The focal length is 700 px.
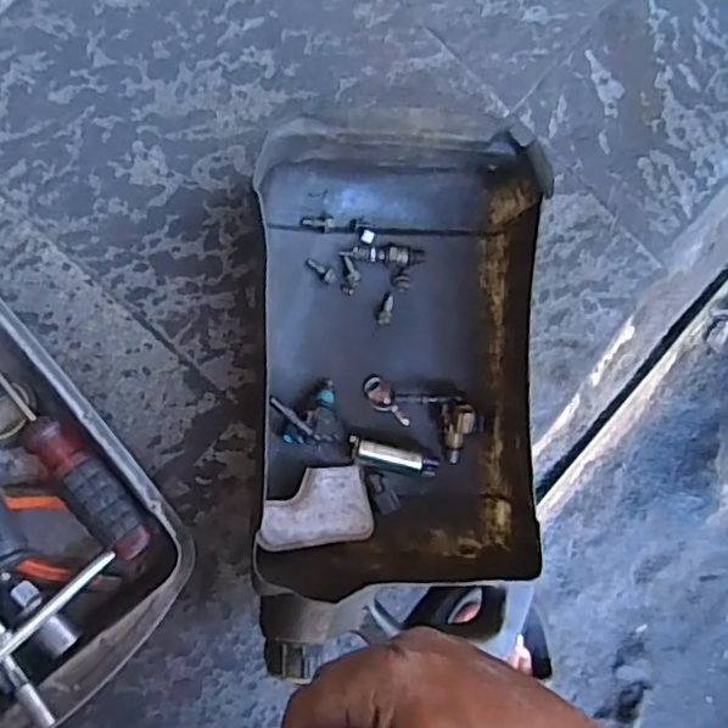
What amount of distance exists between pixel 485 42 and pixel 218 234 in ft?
0.807

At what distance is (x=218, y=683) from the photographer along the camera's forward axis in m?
0.478

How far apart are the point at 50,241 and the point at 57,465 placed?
0.155 m

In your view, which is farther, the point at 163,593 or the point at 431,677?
the point at 163,593

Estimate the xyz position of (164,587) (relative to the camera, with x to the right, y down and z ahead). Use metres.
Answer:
(-0.121, 0.136, 0.427)

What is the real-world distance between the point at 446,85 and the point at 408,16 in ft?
0.190

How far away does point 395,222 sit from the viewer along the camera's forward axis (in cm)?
50.7

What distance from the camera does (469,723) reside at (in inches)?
9.87

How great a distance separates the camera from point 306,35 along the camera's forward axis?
507 millimetres

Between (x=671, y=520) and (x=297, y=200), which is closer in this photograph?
(x=297, y=200)

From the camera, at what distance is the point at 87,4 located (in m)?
0.486

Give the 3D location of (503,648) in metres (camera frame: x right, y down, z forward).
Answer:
(0.085, 0.173, 0.426)

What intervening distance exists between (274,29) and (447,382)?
11.11 inches

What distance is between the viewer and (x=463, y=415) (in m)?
0.467

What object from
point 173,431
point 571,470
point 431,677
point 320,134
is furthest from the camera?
point 571,470

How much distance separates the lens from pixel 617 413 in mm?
555

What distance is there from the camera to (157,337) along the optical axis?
48.1 centimetres

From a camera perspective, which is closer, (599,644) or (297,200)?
(297,200)

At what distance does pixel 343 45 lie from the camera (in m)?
0.510

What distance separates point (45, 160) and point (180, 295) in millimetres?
128

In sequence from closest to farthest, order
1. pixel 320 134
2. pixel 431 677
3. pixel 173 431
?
pixel 431 677 → pixel 320 134 → pixel 173 431

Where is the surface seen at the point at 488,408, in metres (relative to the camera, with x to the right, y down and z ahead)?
(0.089, 0.032, 0.499)

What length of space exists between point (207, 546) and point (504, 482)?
21.1cm
